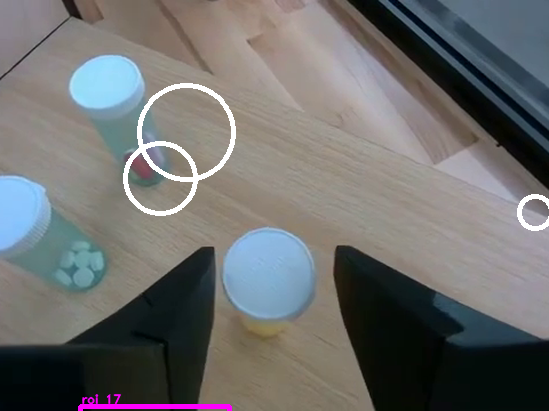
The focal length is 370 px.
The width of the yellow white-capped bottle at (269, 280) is 3 cm.
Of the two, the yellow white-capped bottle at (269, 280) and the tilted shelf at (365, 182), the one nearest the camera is the yellow white-capped bottle.
